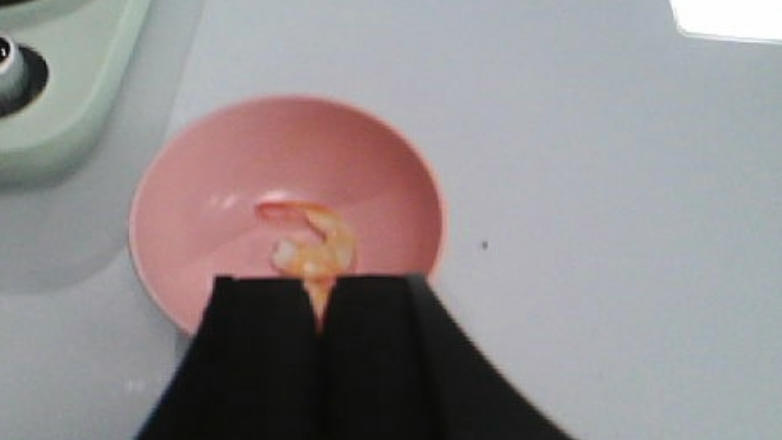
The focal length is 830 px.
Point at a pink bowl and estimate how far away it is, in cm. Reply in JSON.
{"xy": [277, 148], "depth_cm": 40.9}
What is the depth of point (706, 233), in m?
0.423
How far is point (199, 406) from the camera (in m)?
0.084
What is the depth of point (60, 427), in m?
0.360
